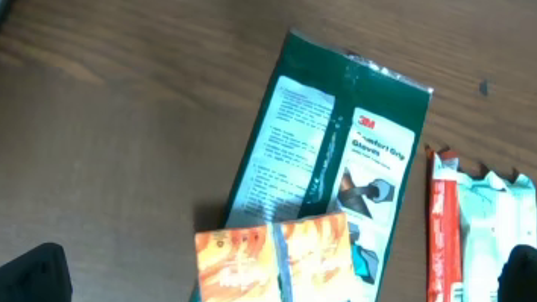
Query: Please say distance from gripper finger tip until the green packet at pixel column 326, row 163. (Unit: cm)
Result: Approximately 31.0 centimetres.
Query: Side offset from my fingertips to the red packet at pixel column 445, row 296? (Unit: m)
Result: 0.132 metres to the right.
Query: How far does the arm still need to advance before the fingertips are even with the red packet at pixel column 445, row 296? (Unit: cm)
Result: Approximately 21.4 centimetres.
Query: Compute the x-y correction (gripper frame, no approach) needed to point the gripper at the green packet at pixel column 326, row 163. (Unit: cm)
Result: 3.6 centimetres to the right, 15.2 centimetres down.
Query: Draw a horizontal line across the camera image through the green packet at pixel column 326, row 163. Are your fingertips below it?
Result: Yes.
